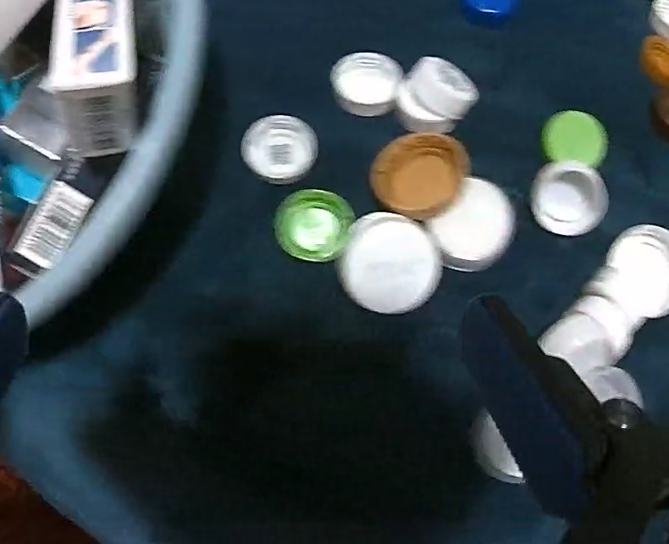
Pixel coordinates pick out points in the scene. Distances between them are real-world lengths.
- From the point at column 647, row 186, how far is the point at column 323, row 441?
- The distance is about 18.5 centimeters.
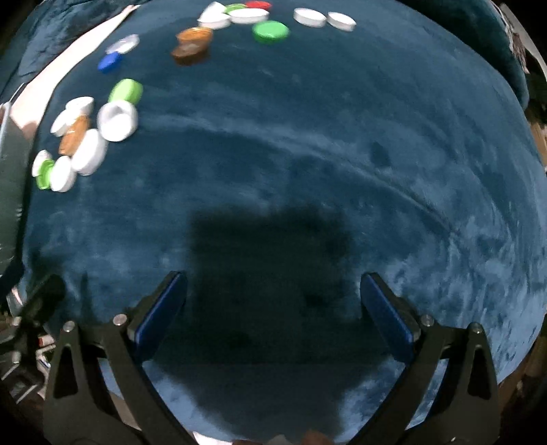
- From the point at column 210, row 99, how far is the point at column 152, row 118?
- The distance is about 4.4 centimeters.
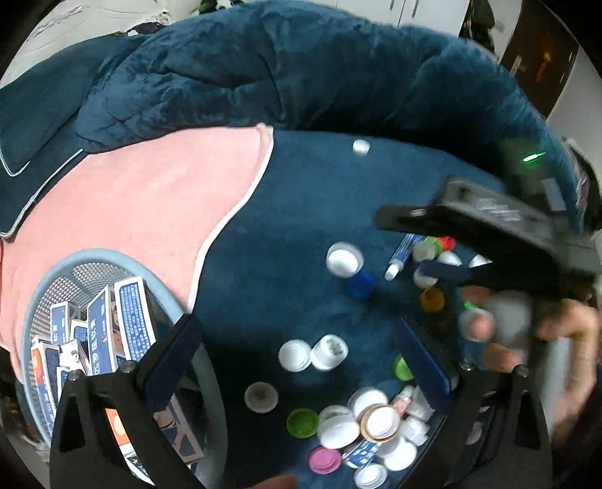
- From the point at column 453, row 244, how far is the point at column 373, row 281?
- The distance is about 15.0 centimeters.
